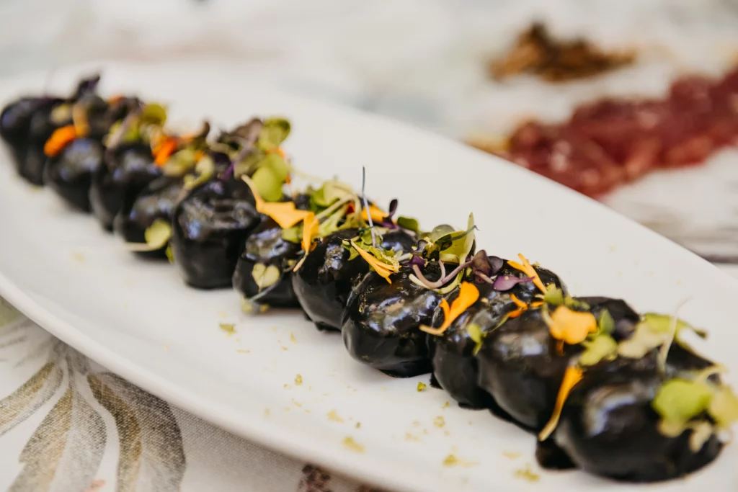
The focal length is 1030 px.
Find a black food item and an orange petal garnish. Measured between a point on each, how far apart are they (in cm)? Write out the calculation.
Black food item: pixel (625, 429), depth: about 23.7 cm
Orange petal garnish: pixel (561, 399), depth: about 24.9 cm
Difference in the image plane: about 1.4 cm
Depth difference = 24.9 - 23.7 = 1.2 cm
Distance = sqrt(difference in the image plane^2 + depth difference^2) = sqrt(1.4^2 + 1.2^2) = 1.8 cm
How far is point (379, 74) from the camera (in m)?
0.62
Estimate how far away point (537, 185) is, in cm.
35.9
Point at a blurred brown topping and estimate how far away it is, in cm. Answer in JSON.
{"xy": [556, 58], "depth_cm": 60.4}
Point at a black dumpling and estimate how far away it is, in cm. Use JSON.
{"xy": [463, 346], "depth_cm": 26.5}
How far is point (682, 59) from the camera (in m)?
0.59
